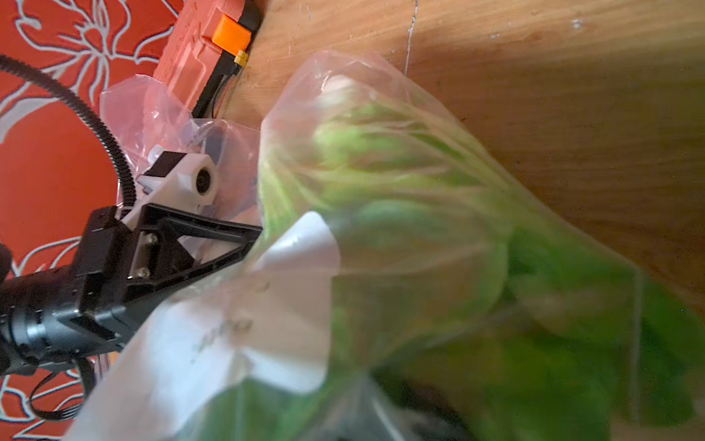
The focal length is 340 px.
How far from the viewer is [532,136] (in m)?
0.155

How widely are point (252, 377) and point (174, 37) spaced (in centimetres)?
57.5

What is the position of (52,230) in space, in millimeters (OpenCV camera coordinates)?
(-527, 16, 554)

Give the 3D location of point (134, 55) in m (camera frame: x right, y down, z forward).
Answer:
(-0.405, -0.285, 0.577)

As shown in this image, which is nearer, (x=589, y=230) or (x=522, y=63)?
(x=589, y=230)

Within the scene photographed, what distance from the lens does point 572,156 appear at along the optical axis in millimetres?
143

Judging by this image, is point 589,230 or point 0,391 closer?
point 589,230

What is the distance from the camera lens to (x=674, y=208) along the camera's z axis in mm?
121

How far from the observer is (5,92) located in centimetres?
47.6

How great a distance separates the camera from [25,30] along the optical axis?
0.474 m

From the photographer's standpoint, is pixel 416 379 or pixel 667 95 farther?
pixel 667 95

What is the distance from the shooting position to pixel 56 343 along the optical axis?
0.187m

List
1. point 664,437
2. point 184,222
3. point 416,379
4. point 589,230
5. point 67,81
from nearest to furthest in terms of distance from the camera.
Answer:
point 416,379, point 664,437, point 589,230, point 184,222, point 67,81

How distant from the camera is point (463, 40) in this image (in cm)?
18.9

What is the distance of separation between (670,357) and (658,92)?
3.28 inches

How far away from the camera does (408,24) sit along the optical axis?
0.221 m

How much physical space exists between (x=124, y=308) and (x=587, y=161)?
0.222 m

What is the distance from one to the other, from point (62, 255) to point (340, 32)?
625 millimetres

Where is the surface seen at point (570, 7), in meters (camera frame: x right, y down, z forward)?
(0.096, -0.088, 0.153)

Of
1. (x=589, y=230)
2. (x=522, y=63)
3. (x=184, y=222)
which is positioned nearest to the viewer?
(x=589, y=230)

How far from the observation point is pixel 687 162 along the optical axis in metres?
0.121

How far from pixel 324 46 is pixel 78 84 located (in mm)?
516

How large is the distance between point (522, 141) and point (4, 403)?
86.3 centimetres
